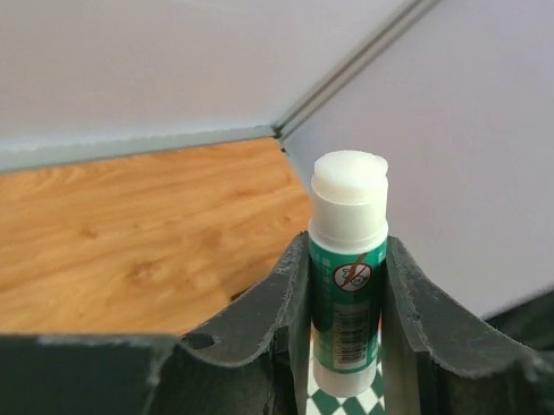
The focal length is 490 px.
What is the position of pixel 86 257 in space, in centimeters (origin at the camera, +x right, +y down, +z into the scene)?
(-20.0, 5.3, 56.3)

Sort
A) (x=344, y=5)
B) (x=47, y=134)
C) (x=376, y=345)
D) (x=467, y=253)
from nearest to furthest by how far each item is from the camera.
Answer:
(x=376, y=345) → (x=47, y=134) → (x=344, y=5) → (x=467, y=253)

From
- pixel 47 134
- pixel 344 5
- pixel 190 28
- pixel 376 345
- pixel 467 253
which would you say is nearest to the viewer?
pixel 376 345

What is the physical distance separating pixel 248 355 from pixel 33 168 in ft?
1.89

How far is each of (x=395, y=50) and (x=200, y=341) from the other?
0.80 metres

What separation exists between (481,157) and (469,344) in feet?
2.42

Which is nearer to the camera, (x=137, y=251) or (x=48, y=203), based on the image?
(x=48, y=203)

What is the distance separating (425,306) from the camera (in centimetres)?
9.1

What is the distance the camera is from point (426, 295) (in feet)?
0.32

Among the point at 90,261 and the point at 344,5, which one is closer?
the point at 90,261

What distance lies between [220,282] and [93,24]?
33.7 cm

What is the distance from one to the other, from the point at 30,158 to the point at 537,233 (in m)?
0.69

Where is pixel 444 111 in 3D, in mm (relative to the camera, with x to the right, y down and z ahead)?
(272, -156, 763)

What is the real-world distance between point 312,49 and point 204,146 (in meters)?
0.22

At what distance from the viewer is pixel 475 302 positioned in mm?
799

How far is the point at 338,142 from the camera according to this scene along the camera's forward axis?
89.7cm

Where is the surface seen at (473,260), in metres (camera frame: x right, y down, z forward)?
(0.329, 0.089, 0.786)

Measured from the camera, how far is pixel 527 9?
655mm

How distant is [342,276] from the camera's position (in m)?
0.12

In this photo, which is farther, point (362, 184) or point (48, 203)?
point (48, 203)

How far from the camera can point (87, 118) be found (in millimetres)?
603

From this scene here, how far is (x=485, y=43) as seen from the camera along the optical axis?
70.1 cm

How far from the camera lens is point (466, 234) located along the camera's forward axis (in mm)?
784
